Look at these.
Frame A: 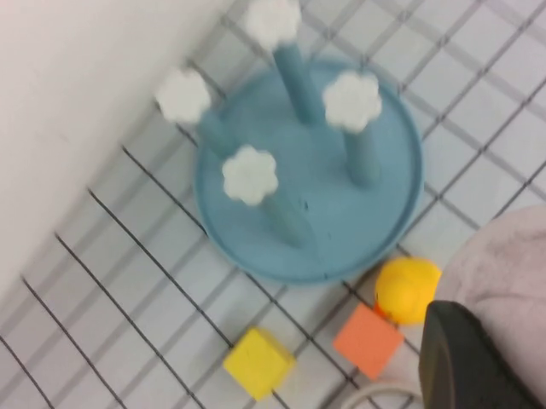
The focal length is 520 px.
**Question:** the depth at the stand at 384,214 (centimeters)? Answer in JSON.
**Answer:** {"estimate_cm": 40.3}

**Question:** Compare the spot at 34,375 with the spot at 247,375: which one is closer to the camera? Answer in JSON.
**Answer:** {"estimate": "spot at 247,375"}

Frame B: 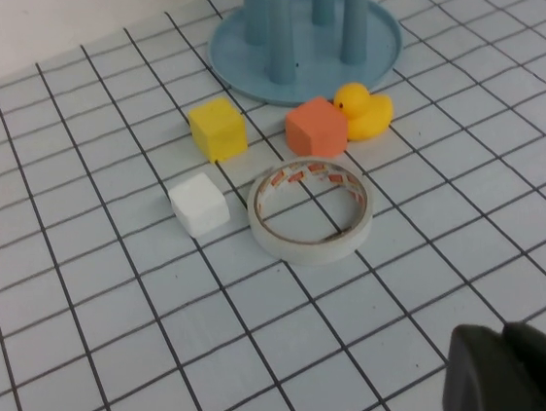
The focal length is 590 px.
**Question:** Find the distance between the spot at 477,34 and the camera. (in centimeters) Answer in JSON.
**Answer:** {"estimate_cm": 59.4}

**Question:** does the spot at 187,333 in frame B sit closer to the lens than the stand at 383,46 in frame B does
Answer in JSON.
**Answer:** {"estimate": true}

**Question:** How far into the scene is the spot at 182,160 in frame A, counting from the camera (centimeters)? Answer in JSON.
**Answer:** {"estimate_cm": 46.2}

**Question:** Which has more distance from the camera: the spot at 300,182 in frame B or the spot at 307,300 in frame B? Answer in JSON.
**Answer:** {"estimate": "spot at 300,182 in frame B"}

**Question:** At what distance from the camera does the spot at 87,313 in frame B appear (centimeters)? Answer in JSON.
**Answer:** {"estimate_cm": 40.2}

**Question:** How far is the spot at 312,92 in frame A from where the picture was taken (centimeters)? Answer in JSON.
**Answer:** {"estimate_cm": 41.3}

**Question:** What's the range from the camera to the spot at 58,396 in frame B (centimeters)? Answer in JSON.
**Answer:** {"estimate_cm": 36.2}

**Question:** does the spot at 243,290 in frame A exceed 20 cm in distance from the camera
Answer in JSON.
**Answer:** {"estimate": true}

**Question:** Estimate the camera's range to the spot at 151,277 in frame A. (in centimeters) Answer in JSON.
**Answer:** {"estimate_cm": 44.3}

